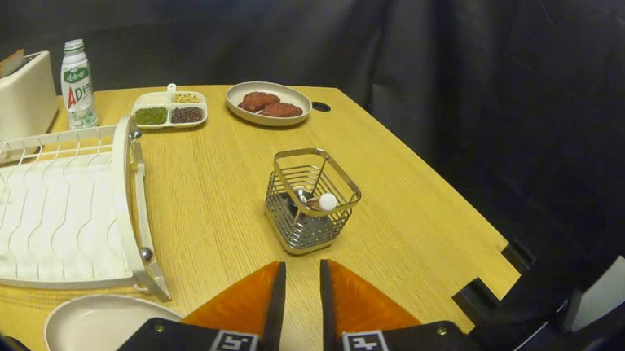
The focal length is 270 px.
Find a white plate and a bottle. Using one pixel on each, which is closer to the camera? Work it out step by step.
White plate: at (290, 95), depth ~ 59.6 cm
Bottle: at (84, 118), depth ~ 31.2 cm
Depths: 31.2 < 59.6
Closer: bottle
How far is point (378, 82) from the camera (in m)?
1.035
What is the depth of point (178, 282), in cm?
20.5
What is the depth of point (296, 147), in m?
0.454
